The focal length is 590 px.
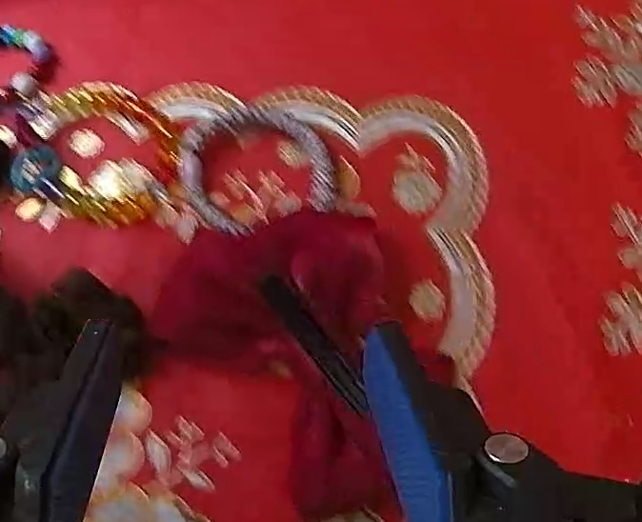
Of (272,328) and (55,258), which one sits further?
(55,258)

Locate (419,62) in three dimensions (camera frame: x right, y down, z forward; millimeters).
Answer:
(43, -82, 236)

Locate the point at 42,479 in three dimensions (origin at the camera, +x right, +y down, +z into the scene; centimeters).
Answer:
(-3.7, 3.2, 7.2)

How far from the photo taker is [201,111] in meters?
0.232

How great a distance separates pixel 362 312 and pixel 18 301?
0.117m

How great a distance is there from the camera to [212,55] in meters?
0.242

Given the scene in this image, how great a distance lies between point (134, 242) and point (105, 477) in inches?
3.47

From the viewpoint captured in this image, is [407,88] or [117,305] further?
[407,88]

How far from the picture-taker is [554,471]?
7.9cm

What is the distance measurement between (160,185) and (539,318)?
150 millimetres

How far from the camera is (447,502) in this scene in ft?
0.250

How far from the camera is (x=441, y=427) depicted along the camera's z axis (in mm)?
90

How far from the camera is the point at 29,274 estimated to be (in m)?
0.210

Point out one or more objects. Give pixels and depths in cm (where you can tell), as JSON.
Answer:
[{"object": "gold bangle", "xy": [115, 158]}, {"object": "red bow", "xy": [305, 272], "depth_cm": 18.7}, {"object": "silver bangle", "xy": [263, 170]}]

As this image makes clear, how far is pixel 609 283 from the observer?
7.90 inches

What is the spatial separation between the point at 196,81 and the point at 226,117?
29 mm

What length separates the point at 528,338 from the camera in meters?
0.196

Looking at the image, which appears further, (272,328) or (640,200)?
(640,200)
